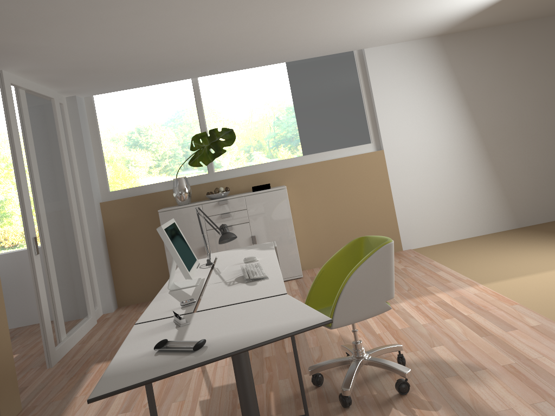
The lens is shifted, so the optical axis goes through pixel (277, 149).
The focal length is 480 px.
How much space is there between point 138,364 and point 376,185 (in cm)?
459

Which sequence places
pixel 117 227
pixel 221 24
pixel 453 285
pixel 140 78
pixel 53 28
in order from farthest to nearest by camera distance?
pixel 117 227
pixel 140 78
pixel 453 285
pixel 221 24
pixel 53 28

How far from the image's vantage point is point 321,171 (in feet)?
19.8

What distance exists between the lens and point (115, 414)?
119 inches

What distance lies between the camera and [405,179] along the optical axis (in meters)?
6.09

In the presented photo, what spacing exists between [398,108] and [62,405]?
15.5ft

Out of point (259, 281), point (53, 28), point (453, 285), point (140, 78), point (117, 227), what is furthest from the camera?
point (117, 227)

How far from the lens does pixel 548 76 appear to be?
20.5 feet

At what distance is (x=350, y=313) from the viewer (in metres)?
2.65

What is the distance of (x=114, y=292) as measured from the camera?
5.81 meters

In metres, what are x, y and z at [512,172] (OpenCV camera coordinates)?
(3.05, 0.30, 6.17)

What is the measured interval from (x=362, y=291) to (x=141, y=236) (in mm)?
3878

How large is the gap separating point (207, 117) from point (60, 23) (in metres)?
2.86

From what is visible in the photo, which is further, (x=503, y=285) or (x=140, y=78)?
(x=140, y=78)

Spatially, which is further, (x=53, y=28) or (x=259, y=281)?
(x=53, y=28)

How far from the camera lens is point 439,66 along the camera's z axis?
6178mm

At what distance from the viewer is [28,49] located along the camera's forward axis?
3.78m

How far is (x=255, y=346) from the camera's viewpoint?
186 centimetres

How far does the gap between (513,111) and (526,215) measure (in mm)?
1354

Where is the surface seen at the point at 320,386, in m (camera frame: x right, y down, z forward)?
(0.26, 1.44, 2.88)

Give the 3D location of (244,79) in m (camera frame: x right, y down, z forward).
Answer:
(-0.42, -0.90, 6.15)

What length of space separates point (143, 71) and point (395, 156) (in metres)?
3.24

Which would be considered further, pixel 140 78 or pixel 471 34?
pixel 471 34
